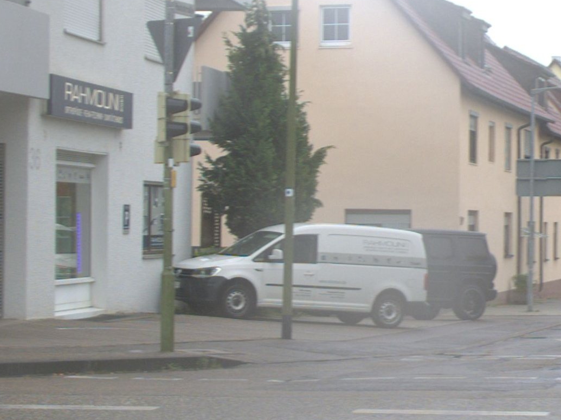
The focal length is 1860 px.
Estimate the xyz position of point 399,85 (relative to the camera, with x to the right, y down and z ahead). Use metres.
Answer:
(3.35, -3.49, 52.27)

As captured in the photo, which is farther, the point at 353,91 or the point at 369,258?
the point at 353,91

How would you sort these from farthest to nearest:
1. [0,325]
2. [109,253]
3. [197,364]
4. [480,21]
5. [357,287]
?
[480,21]
[357,287]
[109,253]
[0,325]
[197,364]

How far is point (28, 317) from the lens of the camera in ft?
87.8

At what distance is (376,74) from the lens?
52.5 m

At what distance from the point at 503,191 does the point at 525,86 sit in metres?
6.97

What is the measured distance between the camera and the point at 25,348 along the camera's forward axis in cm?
2138

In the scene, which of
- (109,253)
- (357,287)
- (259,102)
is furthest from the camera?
(259,102)

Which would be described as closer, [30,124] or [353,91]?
[30,124]

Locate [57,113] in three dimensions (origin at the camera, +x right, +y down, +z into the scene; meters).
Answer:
(-3.26, -1.40, 27.23)

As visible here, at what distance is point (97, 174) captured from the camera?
2986 centimetres

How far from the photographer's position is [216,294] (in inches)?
1279

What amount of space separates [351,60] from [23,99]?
2653 cm

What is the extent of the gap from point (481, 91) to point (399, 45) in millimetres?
2628

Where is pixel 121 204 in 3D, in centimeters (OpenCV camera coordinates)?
(-260, -8, 3047)

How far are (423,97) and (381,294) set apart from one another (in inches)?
759

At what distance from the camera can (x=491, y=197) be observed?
54.1 meters

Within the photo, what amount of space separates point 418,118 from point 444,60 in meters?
1.76

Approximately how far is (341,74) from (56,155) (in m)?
26.0

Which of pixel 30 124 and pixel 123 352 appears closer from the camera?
pixel 123 352

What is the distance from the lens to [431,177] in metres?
52.0

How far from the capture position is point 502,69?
196ft

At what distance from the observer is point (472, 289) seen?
40521 mm
